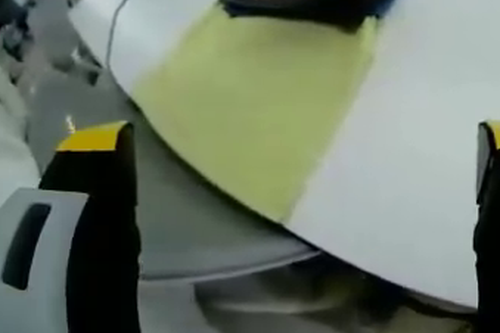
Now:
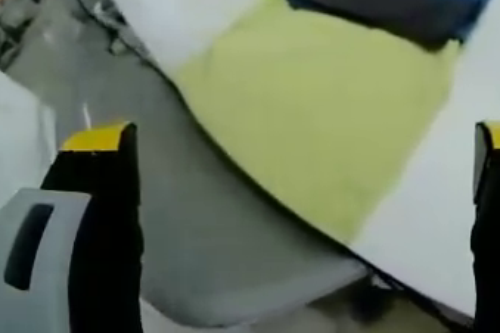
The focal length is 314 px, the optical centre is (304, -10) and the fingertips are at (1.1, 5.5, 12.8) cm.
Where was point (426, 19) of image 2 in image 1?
[354, 5]
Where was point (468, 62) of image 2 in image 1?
[398, 41]
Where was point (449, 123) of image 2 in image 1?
[379, 100]
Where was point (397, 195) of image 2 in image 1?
[329, 174]
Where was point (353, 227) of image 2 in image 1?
[289, 209]
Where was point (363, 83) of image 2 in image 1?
[296, 73]
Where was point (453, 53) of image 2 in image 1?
[379, 33]
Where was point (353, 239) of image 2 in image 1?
[289, 219]
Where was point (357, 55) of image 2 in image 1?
[294, 50]
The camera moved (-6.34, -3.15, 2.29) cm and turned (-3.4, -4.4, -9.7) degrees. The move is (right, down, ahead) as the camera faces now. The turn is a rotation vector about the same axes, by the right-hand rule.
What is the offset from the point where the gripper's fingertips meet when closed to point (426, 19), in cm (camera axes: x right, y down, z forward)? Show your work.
Match in image 1: (354, 5)
Lens distortion: too large to triangulate
Depth: about 35.9 cm
Right of the camera: about 14.8 cm
Down from the camera: about 3.6 cm
Offset = (right, down, depth) - fingertips = (14.8, 3.6, 35.9) - (1.1, 5.5, 12.8) = (13.7, -1.9, 23.1) cm
Between the fingers? no
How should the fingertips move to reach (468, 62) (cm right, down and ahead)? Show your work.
Match in image 1: (398, 41)
Lens distortion: too large to triangulate
Depth: about 30.2 cm
Right of the camera: about 17.8 cm
Down from the camera: about 7.9 cm
Offset = (right, down, depth) - fingertips = (17.8, 7.9, 30.2) - (1.1, 5.5, 12.8) = (16.7, 2.4, 17.4) cm
Between the fingers? no
